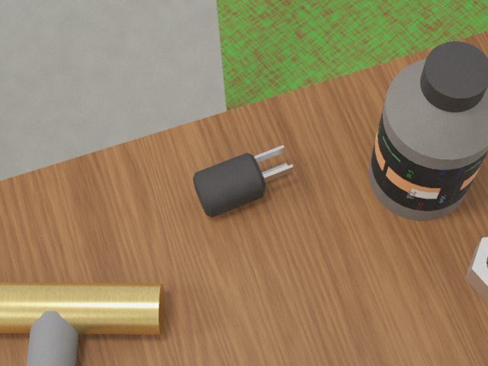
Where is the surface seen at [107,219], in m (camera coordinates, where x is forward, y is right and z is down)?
(0.496, -0.077, 0.020)

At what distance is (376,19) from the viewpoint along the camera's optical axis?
59.58 inches

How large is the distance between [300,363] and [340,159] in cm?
12.0

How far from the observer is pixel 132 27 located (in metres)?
0.85

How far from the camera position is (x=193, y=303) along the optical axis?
475mm

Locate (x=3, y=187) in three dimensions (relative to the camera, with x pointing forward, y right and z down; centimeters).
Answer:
(50.6, -13.8, 0.2)

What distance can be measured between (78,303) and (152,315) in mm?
39

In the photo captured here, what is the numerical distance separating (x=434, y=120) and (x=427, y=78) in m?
0.02

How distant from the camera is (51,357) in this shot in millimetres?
439

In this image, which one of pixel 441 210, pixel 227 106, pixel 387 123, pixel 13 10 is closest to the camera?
pixel 387 123

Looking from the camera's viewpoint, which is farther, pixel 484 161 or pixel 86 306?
pixel 484 161

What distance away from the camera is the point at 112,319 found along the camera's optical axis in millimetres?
448

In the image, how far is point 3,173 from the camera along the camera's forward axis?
0.89m

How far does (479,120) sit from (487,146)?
18 millimetres

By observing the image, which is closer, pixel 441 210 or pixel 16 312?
pixel 16 312

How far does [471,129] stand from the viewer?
16.19 inches

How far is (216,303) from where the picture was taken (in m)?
0.47
